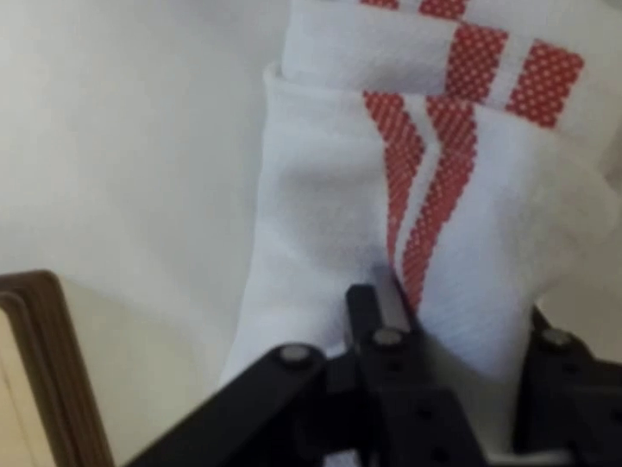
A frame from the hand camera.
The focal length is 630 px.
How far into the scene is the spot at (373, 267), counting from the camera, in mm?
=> about 158 millimeters
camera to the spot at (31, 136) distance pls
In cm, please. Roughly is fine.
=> about 19 centimeters
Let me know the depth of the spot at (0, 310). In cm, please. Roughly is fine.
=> about 18 centimeters
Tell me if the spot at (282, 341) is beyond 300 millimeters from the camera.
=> no
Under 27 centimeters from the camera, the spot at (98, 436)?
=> yes
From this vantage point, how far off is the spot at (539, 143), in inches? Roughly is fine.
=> about 5 inches
